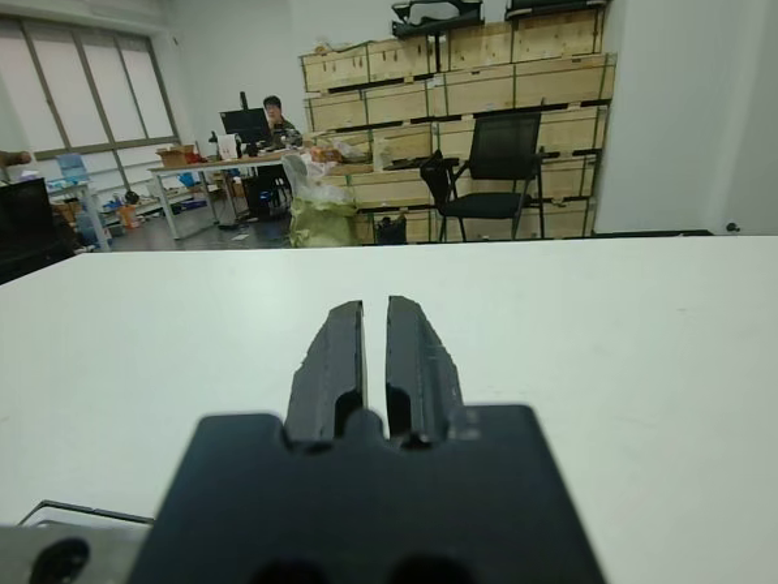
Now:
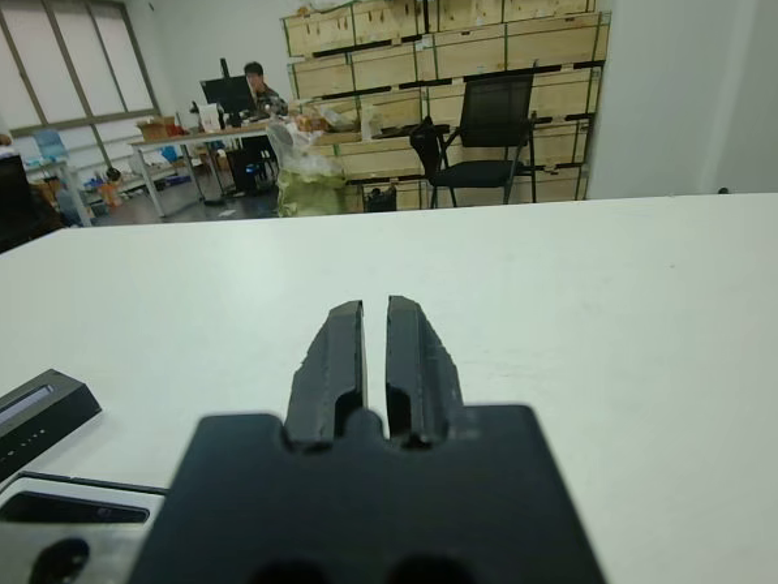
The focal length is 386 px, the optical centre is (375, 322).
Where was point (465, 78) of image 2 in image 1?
[475, 115]
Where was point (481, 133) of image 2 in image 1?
[490, 166]
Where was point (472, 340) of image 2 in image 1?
[480, 376]
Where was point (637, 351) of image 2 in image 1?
[646, 391]
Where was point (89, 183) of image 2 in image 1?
[108, 205]
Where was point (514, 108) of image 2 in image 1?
[522, 144]
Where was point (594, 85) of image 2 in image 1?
[601, 122]
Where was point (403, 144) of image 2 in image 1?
[413, 175]
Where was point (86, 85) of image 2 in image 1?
[111, 113]
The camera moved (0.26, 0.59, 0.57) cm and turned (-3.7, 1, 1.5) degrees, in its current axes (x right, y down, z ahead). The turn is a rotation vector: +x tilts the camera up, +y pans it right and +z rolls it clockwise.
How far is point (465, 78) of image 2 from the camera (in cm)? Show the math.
Match in image 1: (475, 115)
Lens distortion: small
With the camera's turn undone = (475, 115) rotated by (3.7, -1, -1.5) degrees = (466, 80)
Shift in y = 80 - 78 = 2 px, too small to triangulate
Depth ≈ 244.0 cm
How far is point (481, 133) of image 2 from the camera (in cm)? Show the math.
Match in image 1: (490, 166)
Lens distortion: small
With the camera's turn undone = (490, 166) rotated by (3.7, -1, -1.5) degrees = (481, 134)
Shift in y = 134 - 133 = 1 px, too small to triangulate
Depth ≈ 225.9 cm
